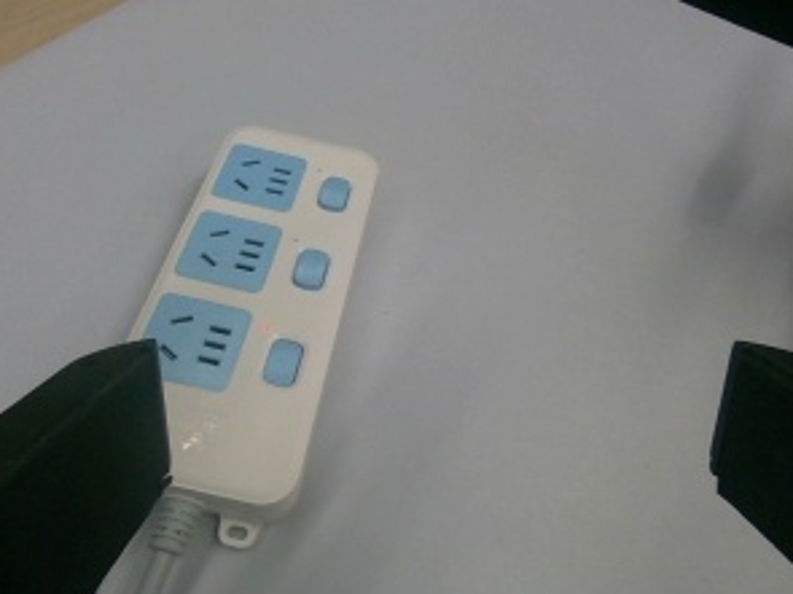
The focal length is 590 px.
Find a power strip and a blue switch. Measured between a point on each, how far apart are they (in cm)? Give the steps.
Power strip: pixel (240, 315), depth: about 21.4 cm
Blue switch: pixel (283, 358), depth: about 20.8 cm
Gap across the image: about 2.3 cm
Depth gap = 21.4 - 20.8 = 0.6 cm
Distance = sqrt(gap across the image^2 + depth gap^2) = sqrt(2.3^2 + 0.6^2) = 2.4 cm
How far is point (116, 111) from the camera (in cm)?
29.8
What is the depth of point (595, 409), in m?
0.251
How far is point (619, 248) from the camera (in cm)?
30.3
